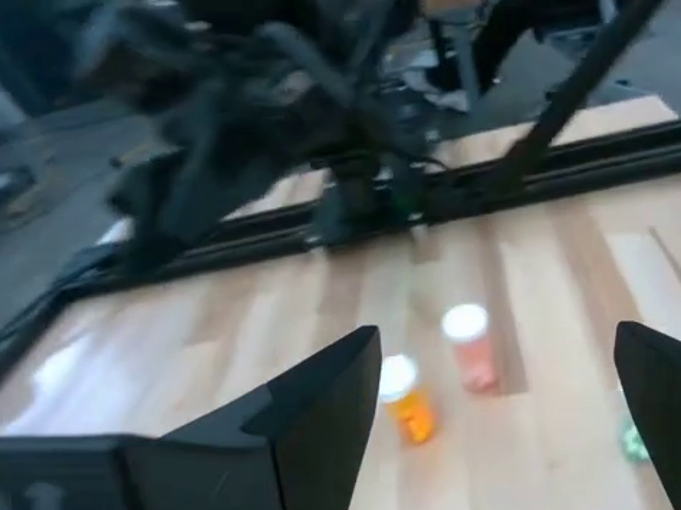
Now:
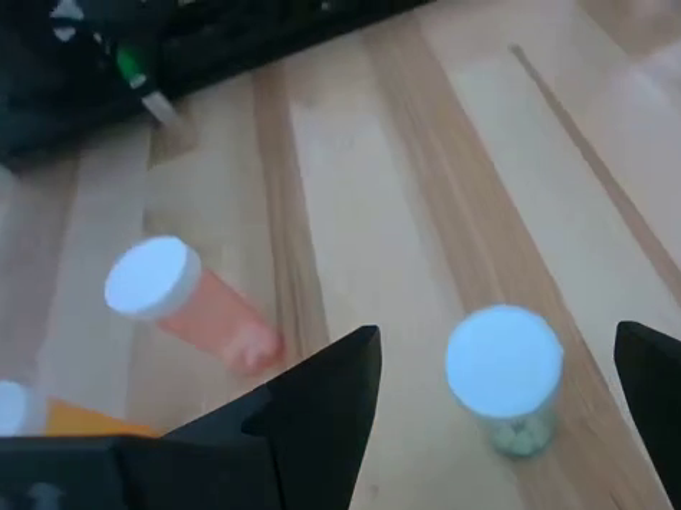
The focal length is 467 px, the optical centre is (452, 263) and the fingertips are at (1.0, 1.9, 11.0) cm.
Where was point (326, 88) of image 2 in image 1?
[523, 235]
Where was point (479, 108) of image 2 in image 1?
[625, 263]
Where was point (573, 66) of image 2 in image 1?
out of view
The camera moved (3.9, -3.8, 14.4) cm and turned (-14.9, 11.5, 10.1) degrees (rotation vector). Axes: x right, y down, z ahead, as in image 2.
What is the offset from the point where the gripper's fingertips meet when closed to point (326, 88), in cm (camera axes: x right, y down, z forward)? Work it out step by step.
Match in image 1: (523, 235)
Lens distortion: small
Corrected for the turn = (523, 235) rotated by (14.9, -11.5, -10.1) degrees = (413, 105)
Shift in x = 413 - 326 = 87 px
Pixels from centre = 413 - 452 = -39 px
Depth = (focal length * move right - pixels from centre * move ahead) / shift = (467 * 3.9 - (-39) * 14.4) / 87 = (1821.3 - (-561.6)) / 87 = 2382.9 / 87 = 27.4 cm
Right of the camera = (x - centre x) * depth / focal length = (326 - 452) * 27.4 / 467 = -7.4 cm
Down from the camera = (y - centre y) * depth / focal length = (88 - 263) * 27.4 / 467 = -10.3 cm
Offset = (right, down, depth) - fingertips = (-7.4, -10.3, 27.4) - (1.0, 1.9, 11.0) = (-8.4, -12.2, 16.4) cm
Would closing now pinch that exact spot? no
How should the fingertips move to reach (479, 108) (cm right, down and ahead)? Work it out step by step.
Match in image 1: (625, 263)
Lens distortion: small
Corrected for the turn = (625, 263) rotated by (14.9, -11.5, -10.1) degrees = (516, 120)
Shift in x = 516 - 479 = 37 px
Pixels from centre = 516 - 452 = 64 px
Depth = (focal length * move right - pixels from centre * move ahead) / shift = (467 * 3.9 - 64 * 14.4) / 37 = (1821.3 - 921.6) / 37 = 899.7 / 37 = 24.3 cm
Right of the camera = (x - centre x) * depth / focal length = (479 - 452) * 24.3 / 467 = 1.4 cm
Down from the camera = (y - centre y) * depth / focal length = (108 - 263) * 24.3 / 467 = -8.1 cm
Offset = (right, down, depth) - fingertips = (1.4, -8.1, 24.3) - (1.0, 1.9, 11.0) = (0.4, -10.0, 13.3) cm
Would closing now pinch that exact spot? no
